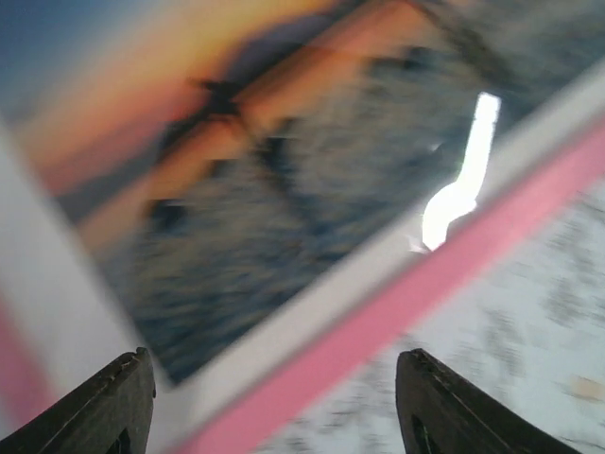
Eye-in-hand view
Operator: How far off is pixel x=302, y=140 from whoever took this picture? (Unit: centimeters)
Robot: Approximately 21.8 cm.
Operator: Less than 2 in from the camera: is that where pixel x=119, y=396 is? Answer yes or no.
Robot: No.
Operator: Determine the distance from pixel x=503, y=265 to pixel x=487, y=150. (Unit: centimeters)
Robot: Approximately 5.9 cm.
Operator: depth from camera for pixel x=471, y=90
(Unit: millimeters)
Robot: Approximately 226 mm.
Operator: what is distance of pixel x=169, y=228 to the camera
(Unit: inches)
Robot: Approximately 8.2 in.
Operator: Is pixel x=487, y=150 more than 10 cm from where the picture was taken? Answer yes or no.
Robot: Yes.
